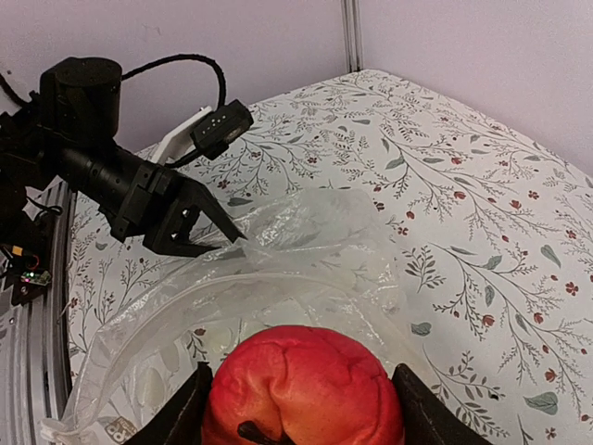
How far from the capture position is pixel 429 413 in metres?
0.06

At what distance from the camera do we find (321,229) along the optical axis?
13.10 inches

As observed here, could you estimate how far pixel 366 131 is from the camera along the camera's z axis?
474mm

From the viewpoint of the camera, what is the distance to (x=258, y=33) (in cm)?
58.3

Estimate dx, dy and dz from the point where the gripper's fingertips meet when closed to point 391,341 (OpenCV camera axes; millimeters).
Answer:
(73, 44, 140)

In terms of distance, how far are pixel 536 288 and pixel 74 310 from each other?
494mm

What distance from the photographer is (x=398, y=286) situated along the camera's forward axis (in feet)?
0.89

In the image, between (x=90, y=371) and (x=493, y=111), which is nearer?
(x=90, y=371)

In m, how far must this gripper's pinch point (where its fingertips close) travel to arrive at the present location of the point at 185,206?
0.18

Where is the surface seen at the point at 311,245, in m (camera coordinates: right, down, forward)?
(0.014, 0.025, 0.319)

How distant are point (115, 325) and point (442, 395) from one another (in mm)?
302

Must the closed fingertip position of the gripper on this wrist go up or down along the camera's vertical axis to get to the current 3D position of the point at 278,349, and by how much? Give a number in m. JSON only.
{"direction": "up", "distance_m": 0.017}

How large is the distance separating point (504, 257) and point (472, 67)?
0.39 m

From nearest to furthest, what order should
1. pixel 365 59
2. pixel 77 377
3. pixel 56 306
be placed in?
pixel 77 377, pixel 56 306, pixel 365 59

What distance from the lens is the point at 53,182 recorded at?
518 millimetres

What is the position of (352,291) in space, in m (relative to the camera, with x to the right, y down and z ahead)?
(0.048, 0.063, 0.274)

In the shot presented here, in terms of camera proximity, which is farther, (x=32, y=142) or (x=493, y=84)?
(x=493, y=84)

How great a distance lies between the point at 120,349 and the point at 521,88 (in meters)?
0.65

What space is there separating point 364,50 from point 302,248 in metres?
0.61

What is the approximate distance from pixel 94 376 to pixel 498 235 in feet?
1.42

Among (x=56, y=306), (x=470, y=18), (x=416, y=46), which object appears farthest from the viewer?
(x=416, y=46)

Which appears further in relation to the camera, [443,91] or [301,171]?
[443,91]

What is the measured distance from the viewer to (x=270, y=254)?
0.31 m

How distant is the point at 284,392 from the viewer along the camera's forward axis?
2.81 inches

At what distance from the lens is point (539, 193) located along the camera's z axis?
1.067ft

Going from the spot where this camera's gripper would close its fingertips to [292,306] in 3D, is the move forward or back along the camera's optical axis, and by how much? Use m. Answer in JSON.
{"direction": "forward", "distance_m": 0.179}

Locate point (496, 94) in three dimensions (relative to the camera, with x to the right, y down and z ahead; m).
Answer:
(0.349, -0.223, 0.451)
